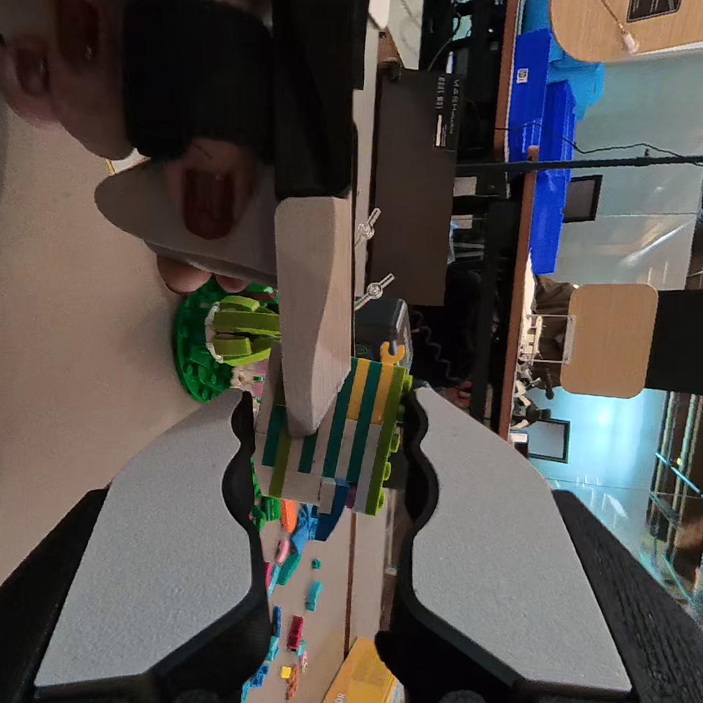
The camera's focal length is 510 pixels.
(1) How far back from the lens is the yellow box at <356, 696>, in centimetres? No need to be exact.
Solution: 49
(2) How far back from the lens is the green round build at <211, 345>, in centimetres? No need to be exact.
Solution: 24
(3) How far back from the lens is the spot at pixel <307, 461>, in centimetres? No need to be exact.
Solution: 13
(4) How far back from the lens is the spot at pixel <561, 472>, in centimetres? No need to be exact.
Solution: 374
